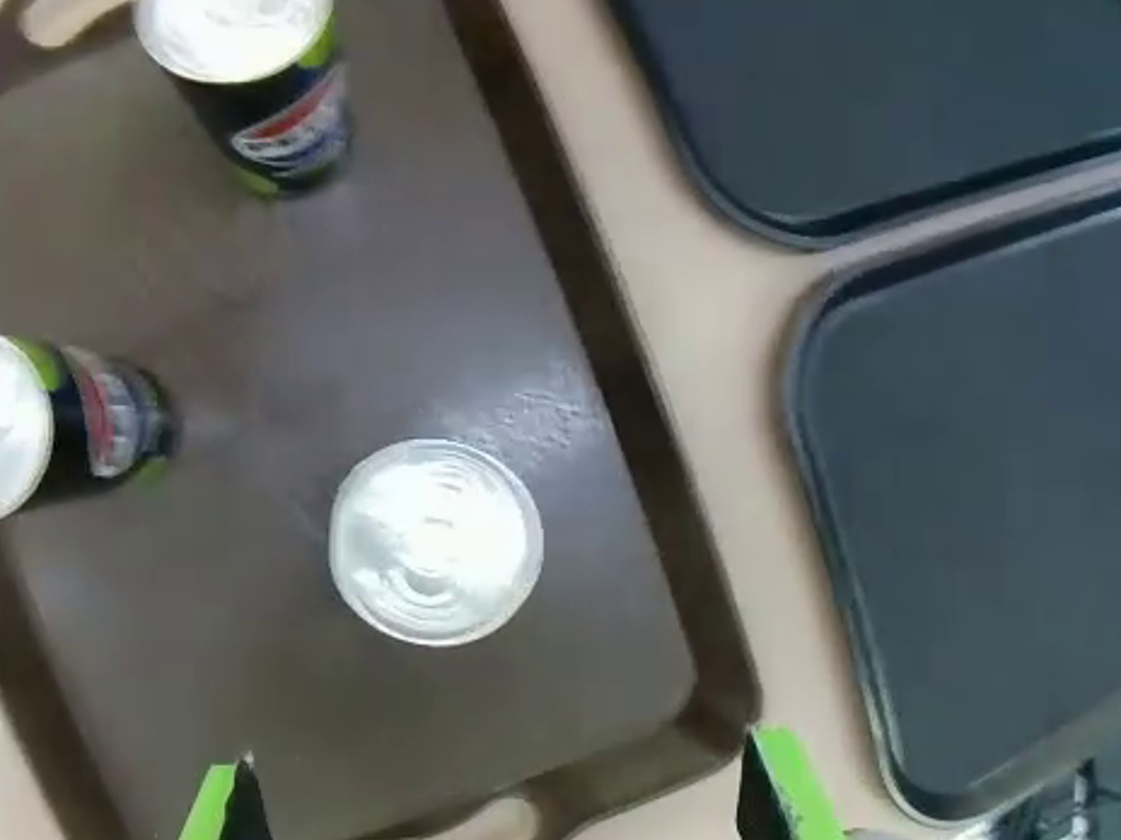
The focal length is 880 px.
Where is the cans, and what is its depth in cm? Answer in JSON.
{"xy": [436, 544], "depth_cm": 21.6}
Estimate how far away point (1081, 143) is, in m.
0.34
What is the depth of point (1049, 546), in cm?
35.4
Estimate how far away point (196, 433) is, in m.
0.33
